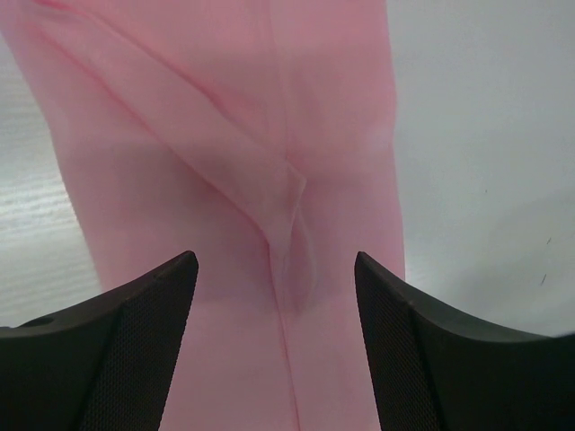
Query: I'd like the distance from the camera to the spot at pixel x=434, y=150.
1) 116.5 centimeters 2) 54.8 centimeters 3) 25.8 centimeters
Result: 3)
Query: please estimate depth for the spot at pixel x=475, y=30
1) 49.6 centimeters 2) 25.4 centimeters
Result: 2)
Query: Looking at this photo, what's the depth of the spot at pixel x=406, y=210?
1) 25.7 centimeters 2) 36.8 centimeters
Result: 1)
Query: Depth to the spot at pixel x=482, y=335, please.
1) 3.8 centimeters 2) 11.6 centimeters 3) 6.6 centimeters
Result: 3)
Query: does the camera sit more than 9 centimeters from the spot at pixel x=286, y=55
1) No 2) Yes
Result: 2)
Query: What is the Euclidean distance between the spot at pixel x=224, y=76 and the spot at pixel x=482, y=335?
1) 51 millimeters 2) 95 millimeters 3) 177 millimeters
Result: 3)
